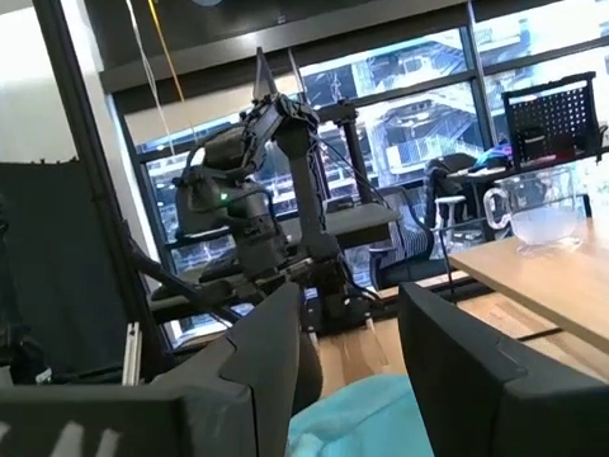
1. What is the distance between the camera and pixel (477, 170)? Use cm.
281 cm
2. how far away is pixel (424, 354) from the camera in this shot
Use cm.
9 cm
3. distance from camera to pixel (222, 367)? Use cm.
6 cm
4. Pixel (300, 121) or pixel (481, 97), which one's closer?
pixel (300, 121)
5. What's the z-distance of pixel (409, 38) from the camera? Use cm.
356 cm
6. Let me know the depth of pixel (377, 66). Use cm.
361 cm
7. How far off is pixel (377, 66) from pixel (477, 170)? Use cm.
141 cm
